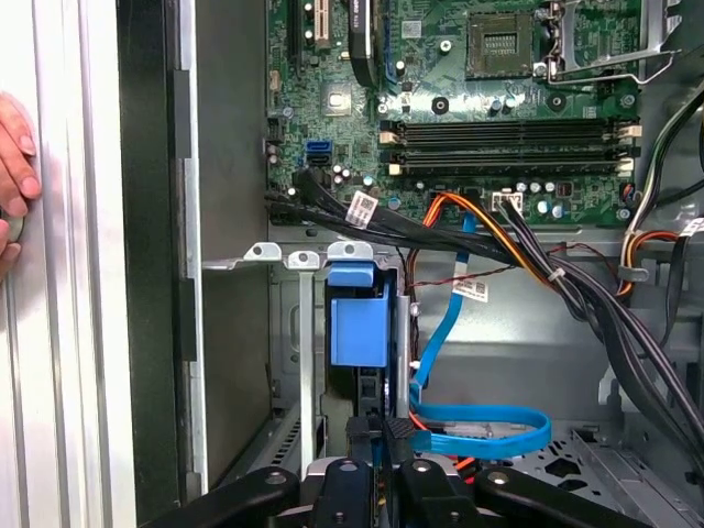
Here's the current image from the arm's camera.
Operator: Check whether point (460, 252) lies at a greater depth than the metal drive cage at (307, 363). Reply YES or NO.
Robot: YES.
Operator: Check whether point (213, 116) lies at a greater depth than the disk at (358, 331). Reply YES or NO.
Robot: YES.
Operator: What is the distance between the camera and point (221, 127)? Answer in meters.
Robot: From the viewpoint of this photo, point (221, 127) is 0.226 m away.
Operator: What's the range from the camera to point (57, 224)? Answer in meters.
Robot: Point (57, 224) lies at roughly 0.360 m from the camera.
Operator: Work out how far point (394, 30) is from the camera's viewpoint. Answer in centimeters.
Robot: The camera is separated from point (394, 30) by 29.5 cm.
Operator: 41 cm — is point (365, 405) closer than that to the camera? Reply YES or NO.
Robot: YES.
